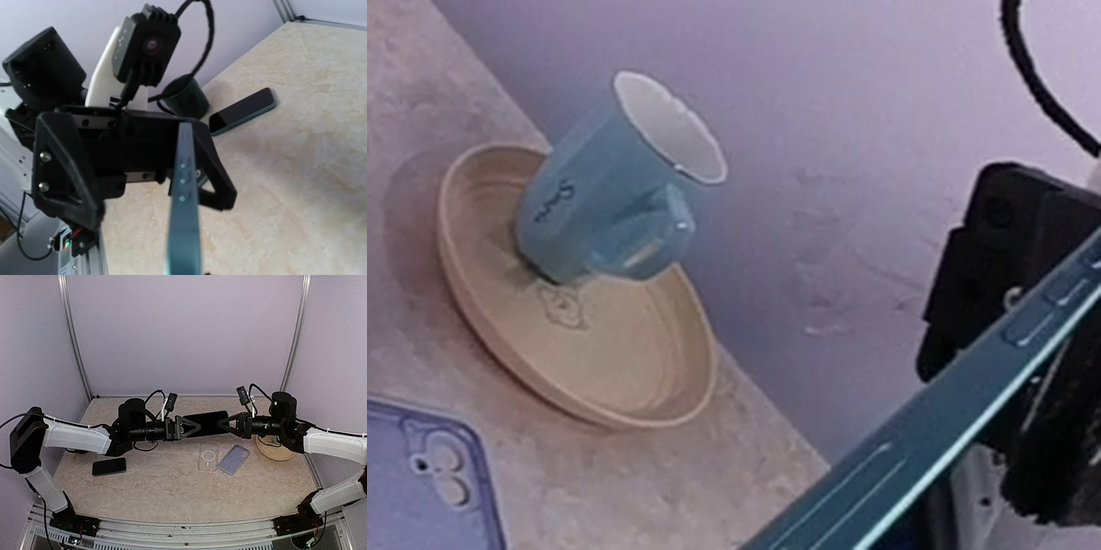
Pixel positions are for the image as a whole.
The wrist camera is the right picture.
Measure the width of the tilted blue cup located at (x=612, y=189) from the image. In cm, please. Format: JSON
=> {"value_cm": 12.9}
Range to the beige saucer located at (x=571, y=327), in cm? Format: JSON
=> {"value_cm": 50.0}
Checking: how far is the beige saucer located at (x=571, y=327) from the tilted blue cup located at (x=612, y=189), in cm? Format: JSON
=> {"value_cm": 8.8}
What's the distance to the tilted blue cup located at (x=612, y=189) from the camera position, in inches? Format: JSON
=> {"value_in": 17.9}
